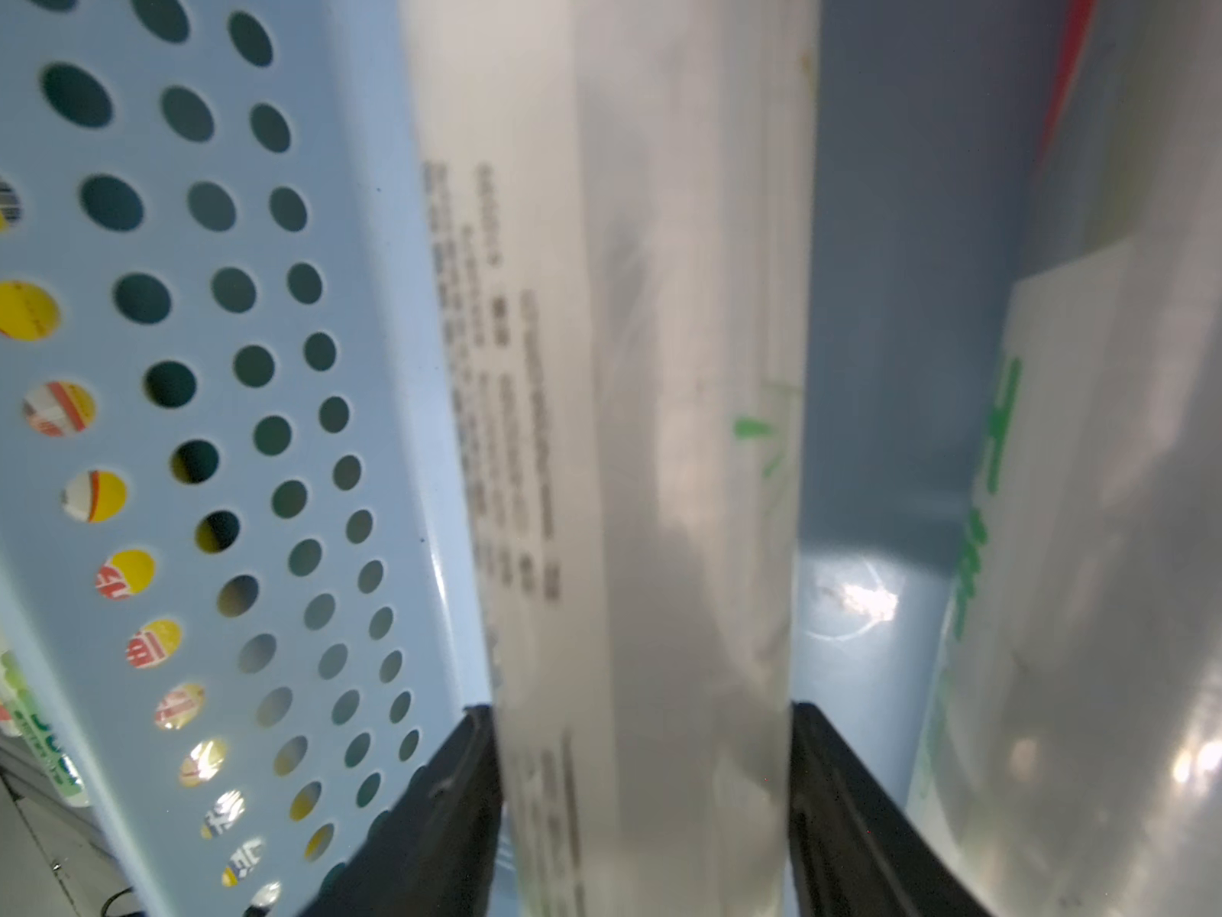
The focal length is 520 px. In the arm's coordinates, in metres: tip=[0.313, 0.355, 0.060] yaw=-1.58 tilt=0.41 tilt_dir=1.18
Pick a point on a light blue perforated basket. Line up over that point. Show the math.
Light blue perforated basket: at (305, 59)
Where the gripper would land: (710, 607)
Error right in the picture ≈ -0.085 m
Error up in the picture ≈ 0.114 m
Picture right, in the arm's axes = (cos(yaw), sin(yaw)) = (cos(-1.58), sin(-1.58)) = (-0.009, -1.000)
Picture up, in the arm's axes = (-sin(yaw), cos(yaw)) = (1.000, -0.009)
Move = error right × picture right + error up × picture up = -0.085 × (-0.009, -1.000) + 0.114 × (1.000, -0.009) = (0.115, 0.084) m
Target = tip + move = (0.313, 0.355) + (0.115, 0.084) = (0.428, 0.439) m
Distance to move = √(0.115² + 0.084²) = 0.142 m
Lined up already (within 0.02 m)? 0.142 ≥ 0.02, so no
